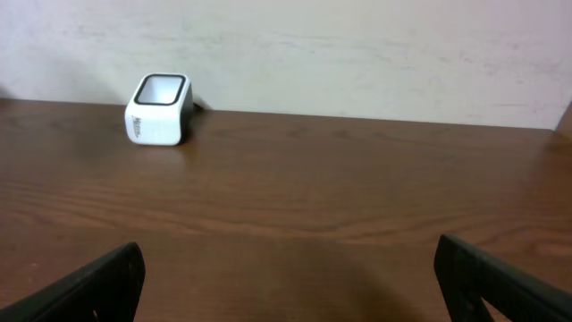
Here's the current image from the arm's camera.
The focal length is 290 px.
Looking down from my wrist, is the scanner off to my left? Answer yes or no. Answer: Yes.
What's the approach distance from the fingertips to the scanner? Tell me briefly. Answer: Still 37.1 cm.
